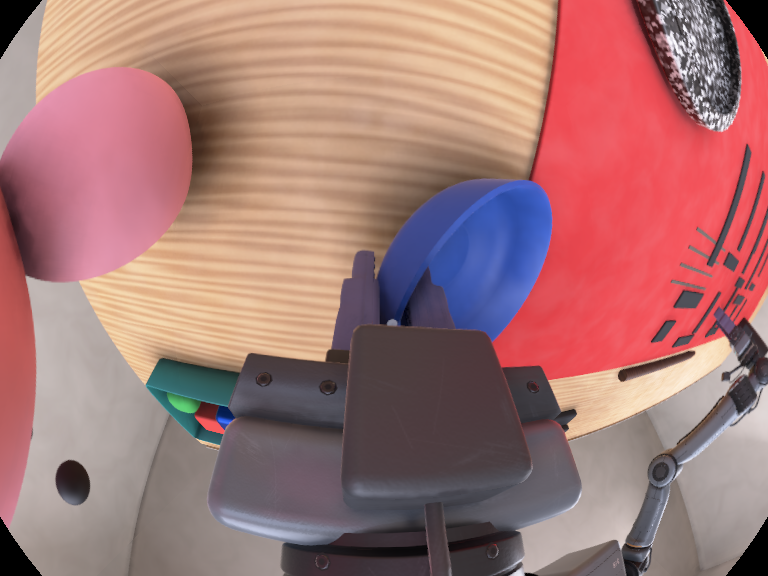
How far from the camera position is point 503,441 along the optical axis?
0.119 feet

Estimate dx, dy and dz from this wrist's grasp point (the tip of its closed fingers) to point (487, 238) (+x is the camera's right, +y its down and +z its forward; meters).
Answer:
(0.072, -0.027, 0.026)

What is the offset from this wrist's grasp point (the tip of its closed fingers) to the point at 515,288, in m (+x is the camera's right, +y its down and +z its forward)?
(0.101, 0.009, 0.037)

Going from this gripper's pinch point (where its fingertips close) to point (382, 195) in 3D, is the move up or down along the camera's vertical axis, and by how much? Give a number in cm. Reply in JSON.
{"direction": "up", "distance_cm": 5.2}

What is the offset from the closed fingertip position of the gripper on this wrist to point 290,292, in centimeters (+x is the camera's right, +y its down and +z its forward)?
(-8.1, 1.3, 5.7)

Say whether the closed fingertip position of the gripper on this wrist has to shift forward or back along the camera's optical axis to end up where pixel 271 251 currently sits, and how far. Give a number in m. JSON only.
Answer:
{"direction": "forward", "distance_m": 0.033}

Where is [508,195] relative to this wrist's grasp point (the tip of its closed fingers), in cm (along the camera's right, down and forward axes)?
(7.2, -4.7, -1.5)

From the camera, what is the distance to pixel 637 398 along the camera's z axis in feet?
1.62

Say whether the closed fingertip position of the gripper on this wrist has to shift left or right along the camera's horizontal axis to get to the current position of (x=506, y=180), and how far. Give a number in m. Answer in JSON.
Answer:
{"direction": "right", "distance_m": 0.053}

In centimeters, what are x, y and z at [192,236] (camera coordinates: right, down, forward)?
(-15.5, -4.2, 17.8)

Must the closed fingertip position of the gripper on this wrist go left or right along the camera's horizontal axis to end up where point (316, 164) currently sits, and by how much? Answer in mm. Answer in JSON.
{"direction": "left", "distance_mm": 46}

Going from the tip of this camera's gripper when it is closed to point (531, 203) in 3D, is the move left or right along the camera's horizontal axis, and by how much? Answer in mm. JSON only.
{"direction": "right", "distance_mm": 86}

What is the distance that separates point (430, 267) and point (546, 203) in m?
0.09

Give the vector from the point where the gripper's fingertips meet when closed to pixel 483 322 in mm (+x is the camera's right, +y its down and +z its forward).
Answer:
(77, 37, 47)

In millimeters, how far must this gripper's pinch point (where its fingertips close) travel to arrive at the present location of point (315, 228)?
66

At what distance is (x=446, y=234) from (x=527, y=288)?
0.13 m

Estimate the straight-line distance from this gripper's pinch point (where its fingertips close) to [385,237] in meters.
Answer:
0.04

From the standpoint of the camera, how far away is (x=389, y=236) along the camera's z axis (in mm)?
189

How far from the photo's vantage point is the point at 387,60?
0.386 ft

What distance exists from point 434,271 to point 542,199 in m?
0.09
